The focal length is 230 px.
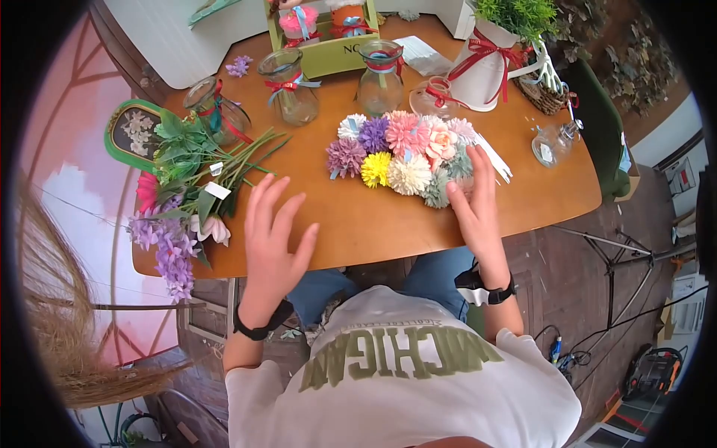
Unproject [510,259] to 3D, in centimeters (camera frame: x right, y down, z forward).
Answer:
(79.9, 20.2, 108.1)

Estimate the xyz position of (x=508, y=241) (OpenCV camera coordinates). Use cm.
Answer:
(78.2, 9.8, 109.1)

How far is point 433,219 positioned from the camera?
13.94 inches

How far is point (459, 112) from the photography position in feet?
1.35

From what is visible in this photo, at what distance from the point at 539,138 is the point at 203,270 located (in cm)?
71.5

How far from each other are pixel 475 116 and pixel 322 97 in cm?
32.0

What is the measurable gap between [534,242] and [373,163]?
1237 mm

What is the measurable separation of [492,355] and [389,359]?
0.12 meters

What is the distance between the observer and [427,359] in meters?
0.21

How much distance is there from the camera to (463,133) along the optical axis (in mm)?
338

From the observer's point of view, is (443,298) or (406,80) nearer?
(406,80)

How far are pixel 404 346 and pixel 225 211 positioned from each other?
366 mm

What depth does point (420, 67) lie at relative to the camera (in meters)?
0.42

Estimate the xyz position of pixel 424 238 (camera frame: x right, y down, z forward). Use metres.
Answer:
(0.090, 0.024, 0.351)

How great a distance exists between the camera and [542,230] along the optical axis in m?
1.07

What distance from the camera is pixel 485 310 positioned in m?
0.36

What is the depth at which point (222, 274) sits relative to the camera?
0.34 m

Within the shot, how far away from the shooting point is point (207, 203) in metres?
0.29

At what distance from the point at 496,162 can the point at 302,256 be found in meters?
0.37
